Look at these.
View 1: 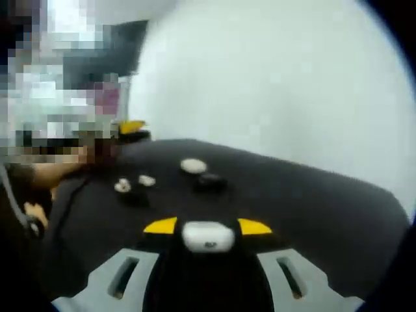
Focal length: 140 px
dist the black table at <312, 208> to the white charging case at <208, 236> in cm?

I get 20.6cm.

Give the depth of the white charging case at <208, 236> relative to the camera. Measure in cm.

Its depth is about 9.0cm.

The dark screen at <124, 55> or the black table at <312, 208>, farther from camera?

The dark screen lies farther out.

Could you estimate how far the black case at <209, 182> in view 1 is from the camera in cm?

Around 25.3cm.

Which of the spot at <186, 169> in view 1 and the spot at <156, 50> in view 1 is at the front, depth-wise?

The spot at <186, 169> in view 1 is nearer.

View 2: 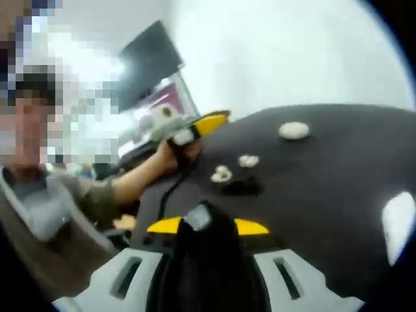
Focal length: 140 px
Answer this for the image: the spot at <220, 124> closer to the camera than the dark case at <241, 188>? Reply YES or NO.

NO

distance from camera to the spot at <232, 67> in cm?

Somewhere near 79.8cm.

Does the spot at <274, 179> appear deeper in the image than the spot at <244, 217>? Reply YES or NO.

YES

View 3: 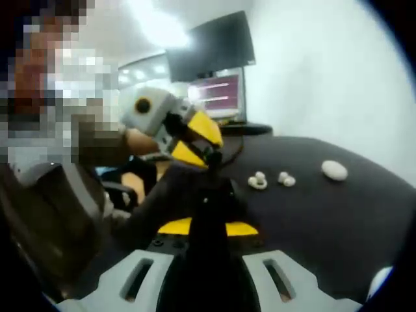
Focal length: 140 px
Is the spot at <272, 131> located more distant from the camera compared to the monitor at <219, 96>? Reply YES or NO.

YES

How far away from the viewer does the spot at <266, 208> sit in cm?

The depth is 14.8cm.

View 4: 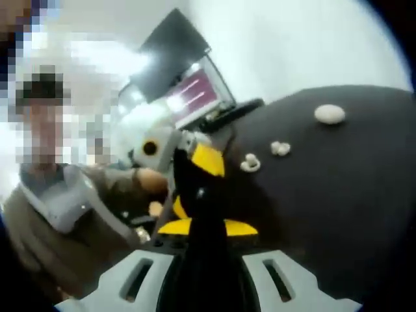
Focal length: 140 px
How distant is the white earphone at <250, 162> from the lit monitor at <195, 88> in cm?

About 68.2cm, straight-line.

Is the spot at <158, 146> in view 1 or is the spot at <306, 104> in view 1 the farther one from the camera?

That would be the spot at <158, 146> in view 1.

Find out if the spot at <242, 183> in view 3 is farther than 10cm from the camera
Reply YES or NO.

YES

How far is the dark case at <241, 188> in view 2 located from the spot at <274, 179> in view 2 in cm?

My estimate is 4.4cm.

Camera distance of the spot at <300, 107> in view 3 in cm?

I'd say 74.1cm.

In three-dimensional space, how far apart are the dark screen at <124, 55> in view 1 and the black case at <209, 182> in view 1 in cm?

That's roughly 75.5cm.

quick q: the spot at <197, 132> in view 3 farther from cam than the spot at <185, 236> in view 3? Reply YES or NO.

YES

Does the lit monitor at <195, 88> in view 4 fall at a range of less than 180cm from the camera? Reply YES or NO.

YES

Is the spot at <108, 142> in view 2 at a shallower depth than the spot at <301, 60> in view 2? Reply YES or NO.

NO

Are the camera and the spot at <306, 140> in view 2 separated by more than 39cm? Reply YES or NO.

NO

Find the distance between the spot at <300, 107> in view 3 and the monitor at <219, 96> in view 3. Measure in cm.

That's roughly 56.3cm.

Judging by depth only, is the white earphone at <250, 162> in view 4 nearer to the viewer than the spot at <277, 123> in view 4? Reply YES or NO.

YES

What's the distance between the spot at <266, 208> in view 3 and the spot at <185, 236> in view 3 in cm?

Somewhere around 10.9cm.

